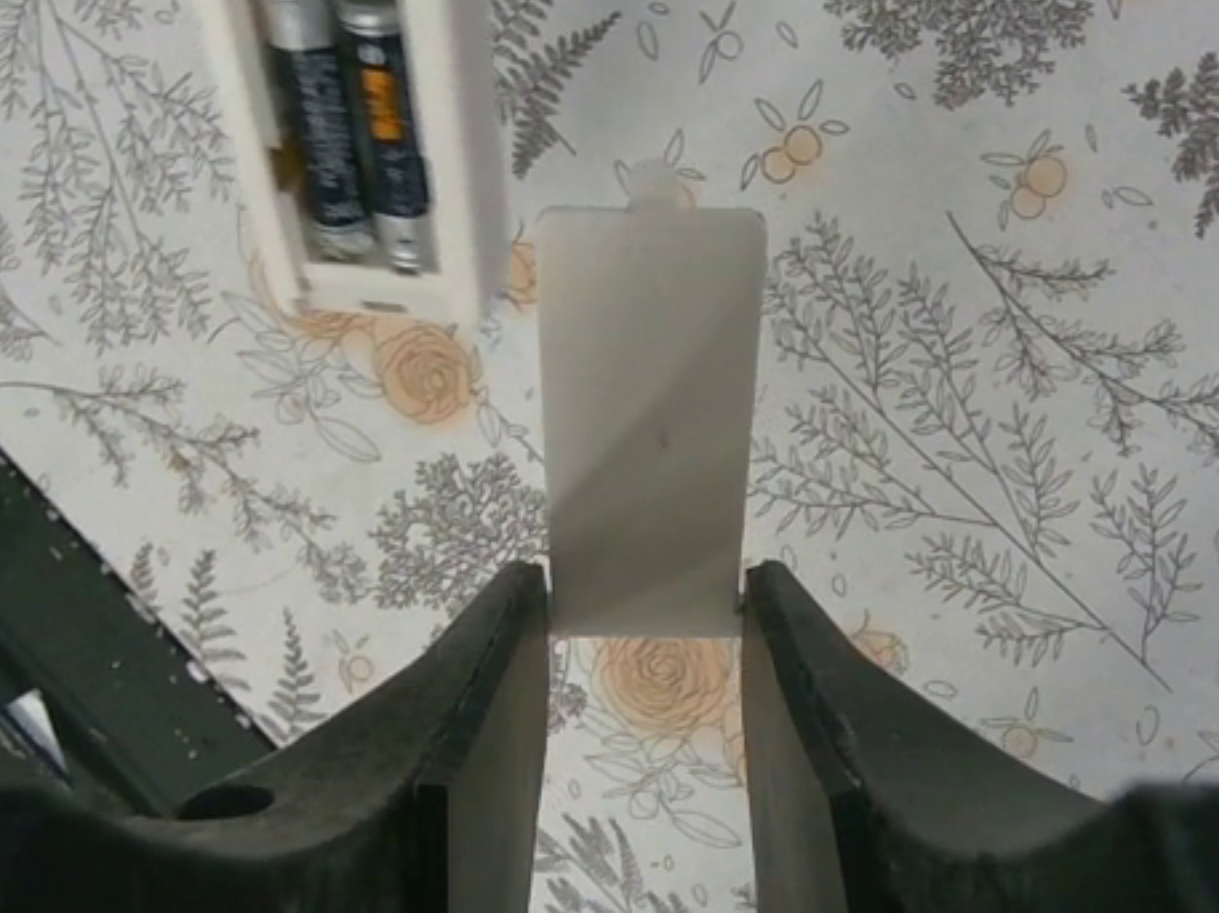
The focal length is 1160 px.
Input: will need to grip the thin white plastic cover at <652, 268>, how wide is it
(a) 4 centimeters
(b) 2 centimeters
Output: b
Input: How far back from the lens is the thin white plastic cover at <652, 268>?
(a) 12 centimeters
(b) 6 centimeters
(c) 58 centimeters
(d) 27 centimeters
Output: a
